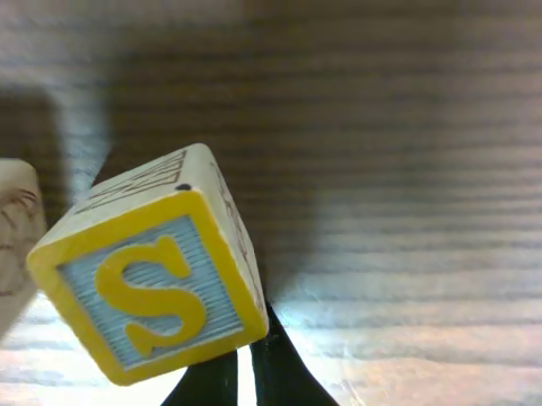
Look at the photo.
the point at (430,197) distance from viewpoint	91 millimeters
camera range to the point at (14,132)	72 millimeters
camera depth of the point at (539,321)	110 millimeters
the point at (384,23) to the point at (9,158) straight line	84 millimeters
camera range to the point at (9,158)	74 millimeters
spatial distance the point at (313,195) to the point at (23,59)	68 millimeters
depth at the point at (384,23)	75 millimeters
